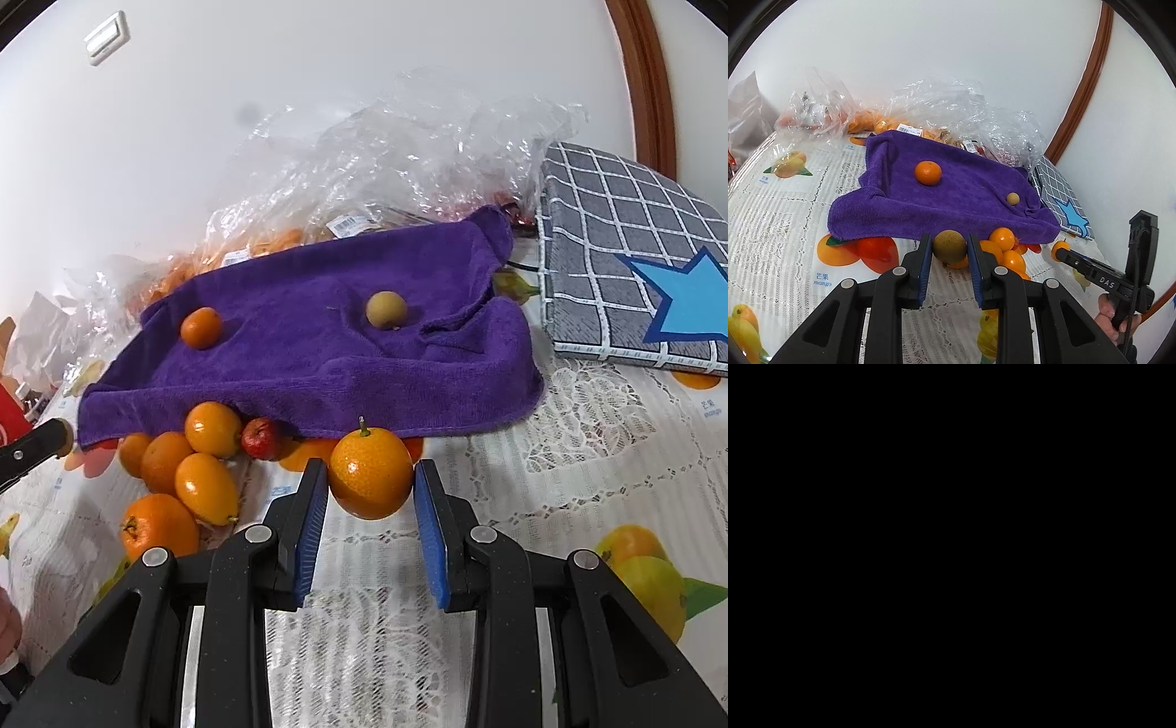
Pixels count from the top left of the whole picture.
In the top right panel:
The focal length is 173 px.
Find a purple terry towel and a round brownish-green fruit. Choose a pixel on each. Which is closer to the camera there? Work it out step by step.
Purple terry towel: pixel (966, 196), depth ≈ 29.0 cm
Round brownish-green fruit: pixel (949, 246), depth ≈ 10.8 cm
Compare the depths: 10.8 < 29.0
Closer to the camera: round brownish-green fruit
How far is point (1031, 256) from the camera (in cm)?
24.1
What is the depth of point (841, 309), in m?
0.05
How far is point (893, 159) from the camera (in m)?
0.28
